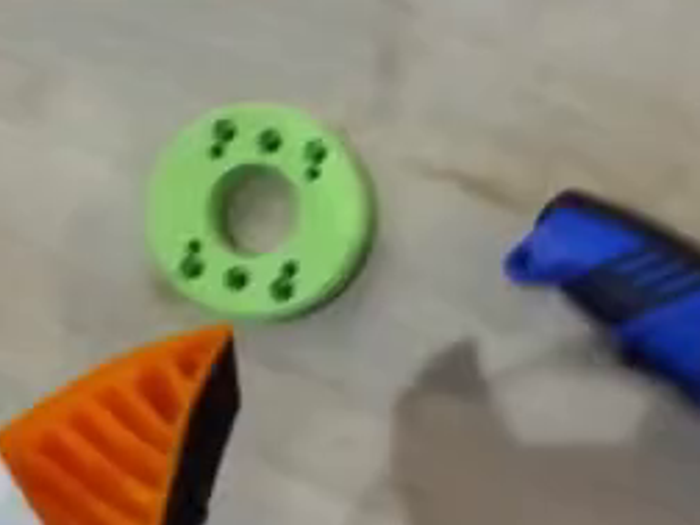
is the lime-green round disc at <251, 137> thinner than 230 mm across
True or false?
true
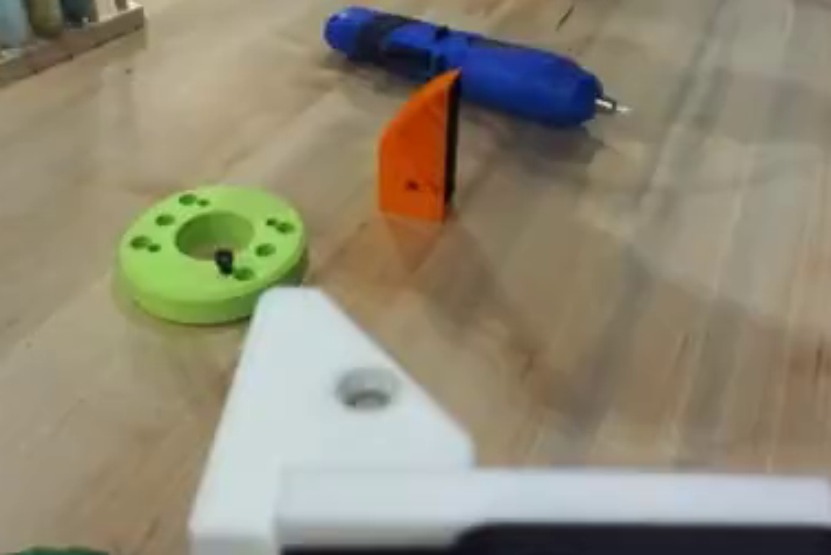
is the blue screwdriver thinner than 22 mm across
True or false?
false
